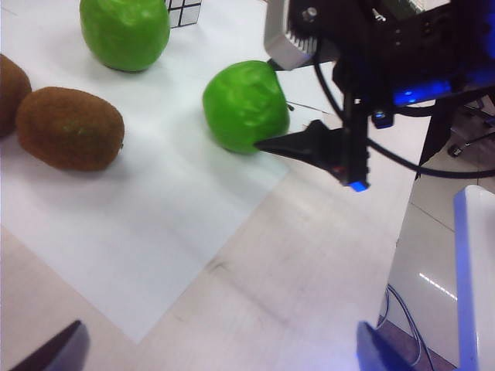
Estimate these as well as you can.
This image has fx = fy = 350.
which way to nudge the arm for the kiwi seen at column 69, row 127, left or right left
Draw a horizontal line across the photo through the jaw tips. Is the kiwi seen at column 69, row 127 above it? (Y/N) Y
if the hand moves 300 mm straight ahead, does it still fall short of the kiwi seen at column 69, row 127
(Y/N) N
